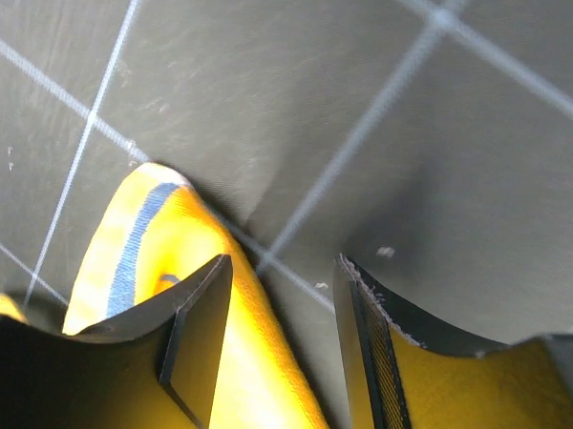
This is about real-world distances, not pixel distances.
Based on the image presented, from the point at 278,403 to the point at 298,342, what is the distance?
27 millimetres

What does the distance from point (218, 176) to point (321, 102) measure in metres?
0.05

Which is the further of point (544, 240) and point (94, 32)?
point (94, 32)

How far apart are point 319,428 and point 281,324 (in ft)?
0.16

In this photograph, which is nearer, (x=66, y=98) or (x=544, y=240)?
(x=544, y=240)

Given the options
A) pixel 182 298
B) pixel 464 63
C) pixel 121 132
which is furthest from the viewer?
pixel 121 132

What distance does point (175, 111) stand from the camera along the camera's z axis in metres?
0.16

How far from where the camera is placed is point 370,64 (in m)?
0.13

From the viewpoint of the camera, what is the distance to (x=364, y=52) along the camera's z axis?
0.13m

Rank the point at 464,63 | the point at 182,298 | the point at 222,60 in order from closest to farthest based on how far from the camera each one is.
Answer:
the point at 182,298
the point at 464,63
the point at 222,60

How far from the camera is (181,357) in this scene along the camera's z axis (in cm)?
7.9

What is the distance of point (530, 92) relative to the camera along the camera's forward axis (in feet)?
0.37

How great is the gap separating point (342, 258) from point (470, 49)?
0.08 metres

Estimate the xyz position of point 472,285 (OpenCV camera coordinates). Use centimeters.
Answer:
(6.8, 2.6, 13.6)

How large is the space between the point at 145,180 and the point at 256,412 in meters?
0.11

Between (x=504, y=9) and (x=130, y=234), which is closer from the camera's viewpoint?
(x=504, y=9)

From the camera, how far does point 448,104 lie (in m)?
0.12

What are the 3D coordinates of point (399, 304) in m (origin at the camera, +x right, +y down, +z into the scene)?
(0.028, 0.023, 0.093)

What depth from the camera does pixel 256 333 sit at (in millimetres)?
156

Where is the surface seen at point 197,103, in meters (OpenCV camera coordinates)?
(-0.036, -0.045, 0.152)

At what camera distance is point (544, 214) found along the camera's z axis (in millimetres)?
122

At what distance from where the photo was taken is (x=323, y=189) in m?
0.14

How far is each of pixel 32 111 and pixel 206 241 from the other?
0.375 feet
